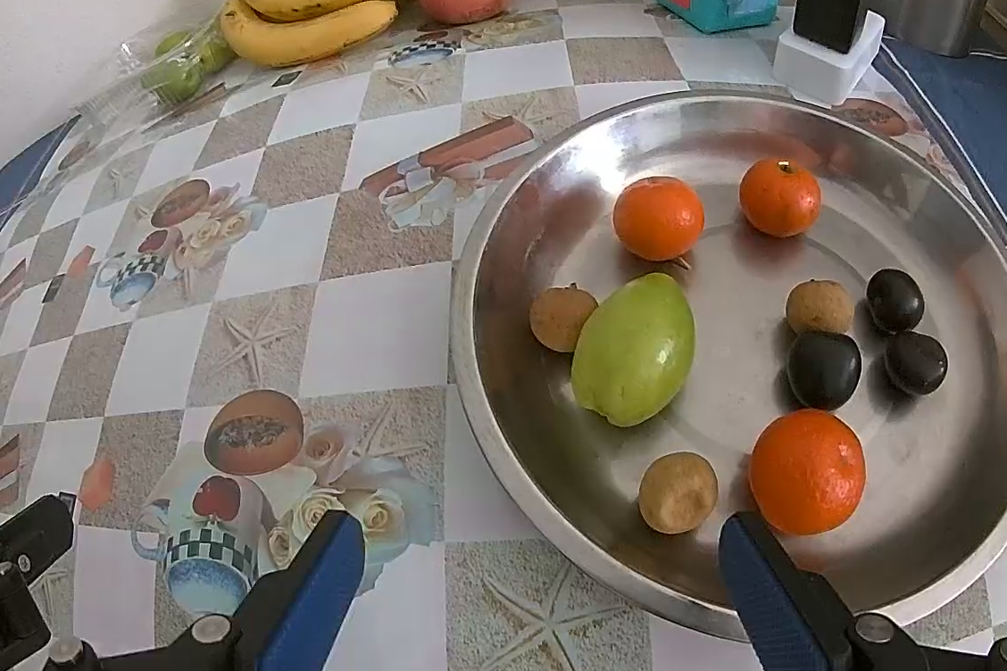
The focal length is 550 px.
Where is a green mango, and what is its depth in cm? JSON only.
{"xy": [631, 361], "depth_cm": 16.8}
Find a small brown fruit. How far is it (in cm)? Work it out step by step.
Location: (562, 310)
Edges: (544, 345), (574, 284)
Size in pixels = sqrt((574 - 544)^2 + (345 - 284)^2) = 68 px
True size: about 2.5 cm
Distance = focal length * true size / size in pixels = 550 * 2.5 / 68 = 20.2 cm
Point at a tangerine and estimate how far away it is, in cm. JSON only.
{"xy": [805, 467], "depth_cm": 14.7}
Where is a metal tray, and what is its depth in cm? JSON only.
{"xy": [953, 462], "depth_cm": 16.1}
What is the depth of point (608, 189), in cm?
23.4
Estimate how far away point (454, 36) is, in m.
0.337
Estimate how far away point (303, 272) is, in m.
0.248
